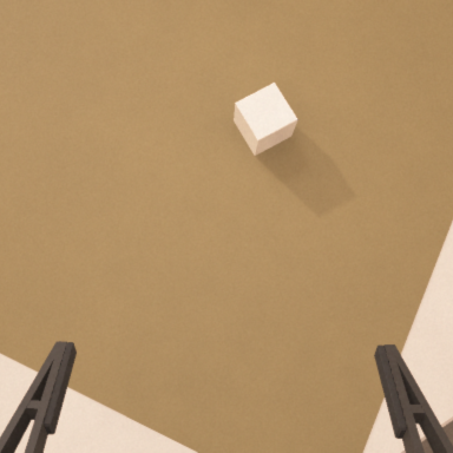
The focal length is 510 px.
To grasp the cube, the jaws have to slide right.
The gap from the gripper tips to point 307,210 is around 11.8 cm.
The cube is at a depth of 22.5 cm.
